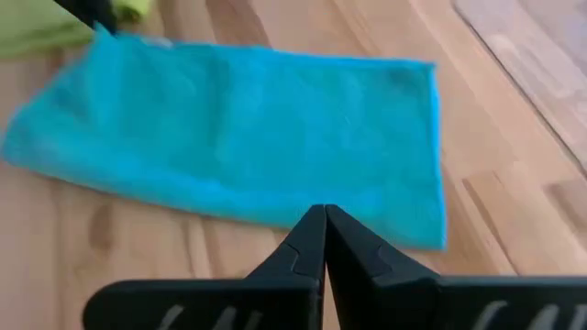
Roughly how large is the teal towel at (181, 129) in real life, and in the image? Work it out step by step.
Real size ~ 30.9 cm
Opposite edges: (19, 112), (438, 156)
Size in pixels = sqrt((438 - 19)**2 + (156 - 112)**2) = 421 px
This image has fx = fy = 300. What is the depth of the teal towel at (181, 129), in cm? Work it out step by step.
Depth = focal length * real size / size in pixels = 300 * 30.9 / 421 = 22.0 cm
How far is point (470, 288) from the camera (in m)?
0.034
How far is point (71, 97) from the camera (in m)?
0.226
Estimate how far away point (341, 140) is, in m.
0.212
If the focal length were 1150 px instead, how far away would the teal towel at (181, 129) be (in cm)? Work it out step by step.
Depth = focal length * real size / size in pixels = 1150 * 30.9 / 421 = 84.4 cm
